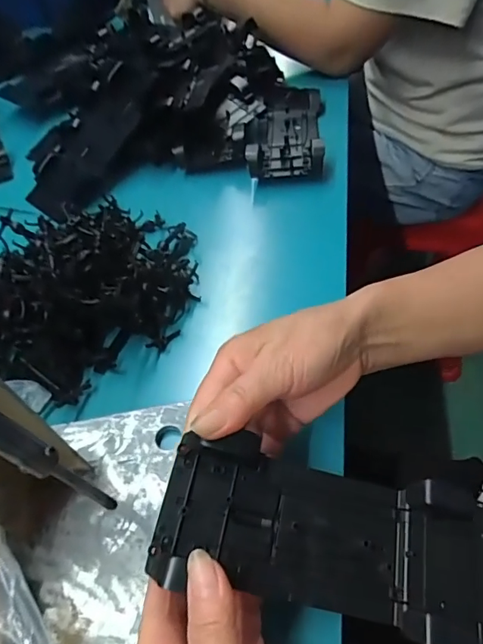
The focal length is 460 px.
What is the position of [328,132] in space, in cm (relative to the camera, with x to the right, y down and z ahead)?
(10.3, -22.1, 55.1)

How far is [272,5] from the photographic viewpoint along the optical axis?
595 mm

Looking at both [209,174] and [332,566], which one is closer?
[332,566]

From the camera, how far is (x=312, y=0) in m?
0.57

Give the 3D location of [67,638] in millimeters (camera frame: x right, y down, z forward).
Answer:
(-98, 177, 248)

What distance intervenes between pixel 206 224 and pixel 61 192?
6.90 inches

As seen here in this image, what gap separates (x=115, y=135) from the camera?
0.52 meters

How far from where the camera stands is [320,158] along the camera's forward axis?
1.524 feet

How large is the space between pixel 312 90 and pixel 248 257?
0.902 feet

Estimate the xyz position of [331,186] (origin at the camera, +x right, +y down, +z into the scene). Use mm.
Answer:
(97, -144, 496)

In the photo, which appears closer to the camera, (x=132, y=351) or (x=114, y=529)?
(x=114, y=529)

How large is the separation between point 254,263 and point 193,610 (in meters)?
0.31

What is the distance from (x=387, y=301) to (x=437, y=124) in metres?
0.53

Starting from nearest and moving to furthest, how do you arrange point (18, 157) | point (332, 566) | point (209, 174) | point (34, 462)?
1. point (34, 462)
2. point (332, 566)
3. point (209, 174)
4. point (18, 157)

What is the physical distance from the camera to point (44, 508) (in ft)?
0.96

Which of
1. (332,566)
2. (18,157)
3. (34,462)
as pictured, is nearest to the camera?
(34,462)

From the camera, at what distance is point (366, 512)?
0.807 feet

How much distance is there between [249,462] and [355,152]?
25.28 inches

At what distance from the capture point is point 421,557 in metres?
0.23

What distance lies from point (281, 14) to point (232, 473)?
58.9 centimetres

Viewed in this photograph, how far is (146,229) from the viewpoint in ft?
1.54

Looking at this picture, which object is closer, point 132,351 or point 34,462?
point 34,462

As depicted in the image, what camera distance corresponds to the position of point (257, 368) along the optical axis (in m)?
0.24
